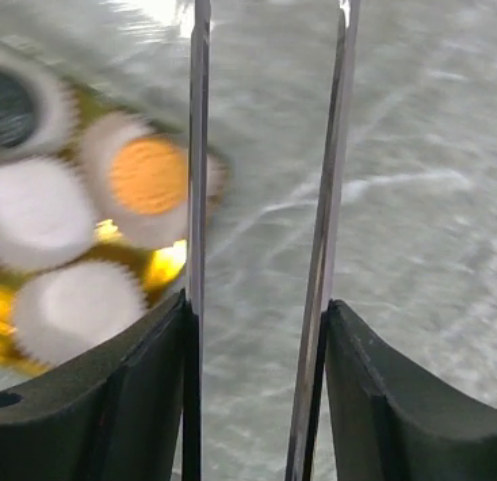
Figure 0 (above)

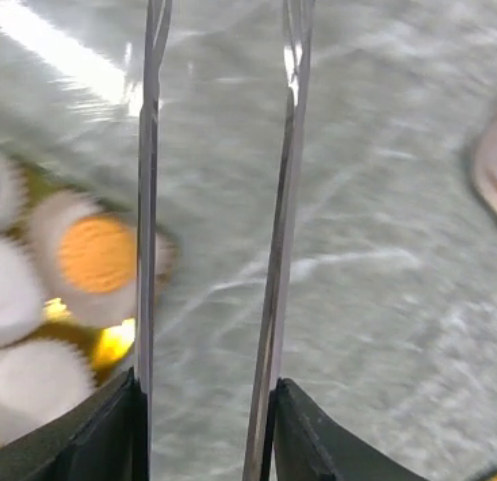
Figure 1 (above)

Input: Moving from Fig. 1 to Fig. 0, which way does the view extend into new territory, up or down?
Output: down
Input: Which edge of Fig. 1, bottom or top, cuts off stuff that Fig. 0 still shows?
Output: bottom
